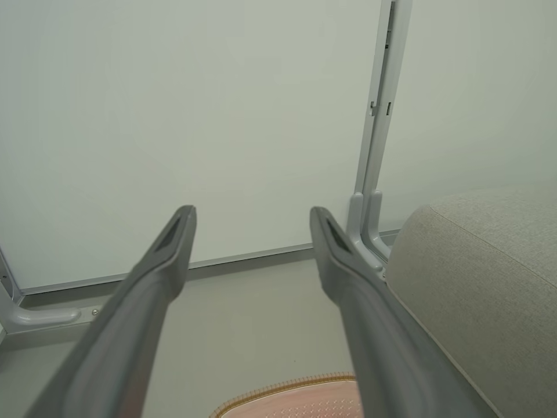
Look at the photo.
Is the surface at (365, 129) nearer to the camera than the surface at (194, 171), or the other way round?
A: the surface at (194, 171)
B: the surface at (365, 129)
A

Which is nearest the camera out of the surface at (88, 115) and the surface at (534, 316)?
A: the surface at (534, 316)
B: the surface at (88, 115)
A

Give me the difference in range between the surface at (17, 302) and the surface at (505, 313), the first being farther.
A: 10.8 centimetres
B: 19.3 centimetres
B

what is distance of the surface at (188, 370) to the camera
A: 60.5 centimetres
B: 96.6 centimetres
C: 37.8 centimetres
D: 154.3 centimetres
A

